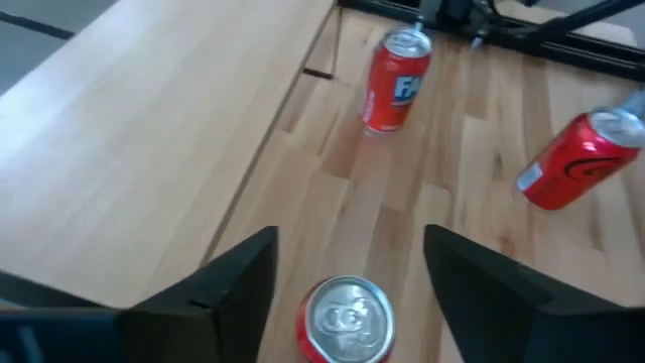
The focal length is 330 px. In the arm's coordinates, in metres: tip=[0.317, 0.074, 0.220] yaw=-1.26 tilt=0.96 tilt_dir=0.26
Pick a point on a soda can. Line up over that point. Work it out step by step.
Soda can: pixel (346, 316)
Spot straight below the gripper: (328, 316)
Offset right in the image ≈ 0.011 m
Offset up in the image ≈ 0.001 m
Image right, in the arm's axes = (cos(yaw), sin(yaw)) = (cos(-1.26), sin(-1.26)) = (0.306, -0.952)
Image up, in the arm's axes = (-sin(yaw), cos(yaw)) = (0.952, 0.306)
Move = offset right · image right + offset up · image up = 0.011 · (0.306, -0.952) + 0.001 · (0.952, 0.306) = (0.004, -0.010) m
New position = tip + move = (0.317, 0.074) + (0.004, -0.010) = (0.321, 0.064) m
Distance to move = √(0.004² + (-0.010)²) = 0.011 m
Lined up before the move (within 0.02 m)? 0.011 < 0.02, so yes
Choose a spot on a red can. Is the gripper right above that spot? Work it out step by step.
Red can: pixel (404, 49)
Spot straight below the gripper: (328, 316)
Offset right in the image ≈ 0.083 m
Offset up in the image ≈ 0.279 m
Image right, in the arm's axes = (cos(yaw), sin(yaw)) = (cos(-1.26), sin(-1.26)) = (0.306, -0.952)
Image up, in the arm's axes = (-sin(yaw), cos(yaw)) = (0.952, 0.306)
Move = offset right · image right + offset up · image up = 0.083 · (0.306, -0.952) + 0.279 · (0.952, 0.306) = (0.291, 0.006) m
New position = tip + move = (0.317, 0.074) + (0.291, 0.006) = (0.608, 0.080) m
Distance to move = √(0.291² + 0.006²) = 0.291 m
Lined up (within 0.02 m)? 0.291 ≥ 0.02, so no
